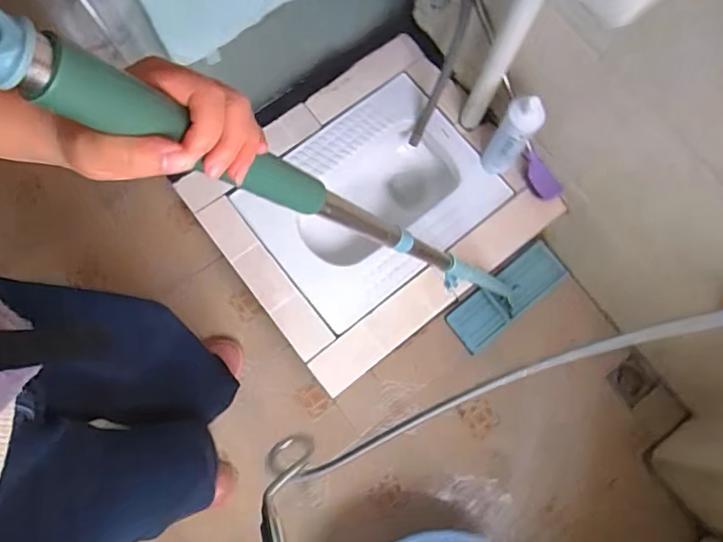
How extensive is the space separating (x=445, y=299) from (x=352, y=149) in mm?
432

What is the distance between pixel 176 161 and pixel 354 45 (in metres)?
1.120

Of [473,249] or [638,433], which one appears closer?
[473,249]

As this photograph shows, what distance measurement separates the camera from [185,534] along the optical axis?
1.134 m

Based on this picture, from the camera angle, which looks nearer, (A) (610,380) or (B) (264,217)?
(B) (264,217)

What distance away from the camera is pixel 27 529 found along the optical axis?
442 millimetres

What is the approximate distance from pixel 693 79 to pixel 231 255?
3.105ft

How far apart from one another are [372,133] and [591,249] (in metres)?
0.605

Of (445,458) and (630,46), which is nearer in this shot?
(630,46)

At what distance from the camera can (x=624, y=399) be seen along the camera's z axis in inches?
50.44

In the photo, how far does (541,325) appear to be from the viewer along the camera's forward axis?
1.282 metres

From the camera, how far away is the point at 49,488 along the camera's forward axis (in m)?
0.473

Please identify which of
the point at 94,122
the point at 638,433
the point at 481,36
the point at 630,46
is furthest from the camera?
the point at 638,433

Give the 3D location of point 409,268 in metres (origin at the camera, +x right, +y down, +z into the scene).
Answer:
(0.112, -0.006, 1.168)

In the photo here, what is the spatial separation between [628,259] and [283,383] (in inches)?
34.89

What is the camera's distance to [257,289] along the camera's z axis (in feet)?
3.776

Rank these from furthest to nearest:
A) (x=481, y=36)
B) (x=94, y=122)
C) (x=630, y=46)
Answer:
(x=481, y=36) → (x=630, y=46) → (x=94, y=122)

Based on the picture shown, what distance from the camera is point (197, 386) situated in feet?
3.365

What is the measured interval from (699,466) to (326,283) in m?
0.978

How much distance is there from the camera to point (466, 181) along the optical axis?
1261 millimetres

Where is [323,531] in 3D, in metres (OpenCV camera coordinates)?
(-0.088, 0.605, 1.169)

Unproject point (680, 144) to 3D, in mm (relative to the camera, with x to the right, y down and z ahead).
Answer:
(591, -234, 931)

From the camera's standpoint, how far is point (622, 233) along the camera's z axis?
1147 millimetres
